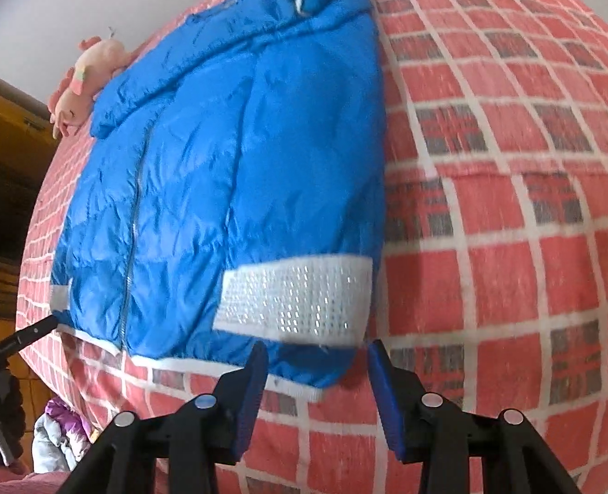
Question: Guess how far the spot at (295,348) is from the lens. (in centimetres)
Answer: 12.8 centimetres

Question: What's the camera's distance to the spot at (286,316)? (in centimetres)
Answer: 13.2 centimetres

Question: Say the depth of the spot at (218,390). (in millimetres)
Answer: 79 millimetres

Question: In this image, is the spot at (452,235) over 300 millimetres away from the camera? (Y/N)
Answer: N

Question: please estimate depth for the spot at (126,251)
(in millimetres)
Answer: 231 millimetres

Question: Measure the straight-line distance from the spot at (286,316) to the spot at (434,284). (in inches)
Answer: 3.0 inches

